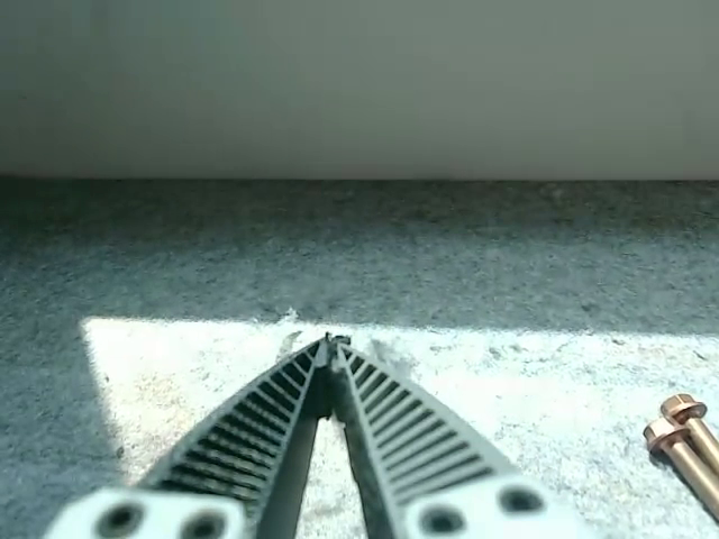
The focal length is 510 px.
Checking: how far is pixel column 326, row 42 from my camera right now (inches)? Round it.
16 in

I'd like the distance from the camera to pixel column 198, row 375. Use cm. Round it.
28 cm

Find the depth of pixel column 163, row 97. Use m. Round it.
0.44 m

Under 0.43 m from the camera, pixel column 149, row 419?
yes

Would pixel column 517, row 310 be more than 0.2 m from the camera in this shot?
yes

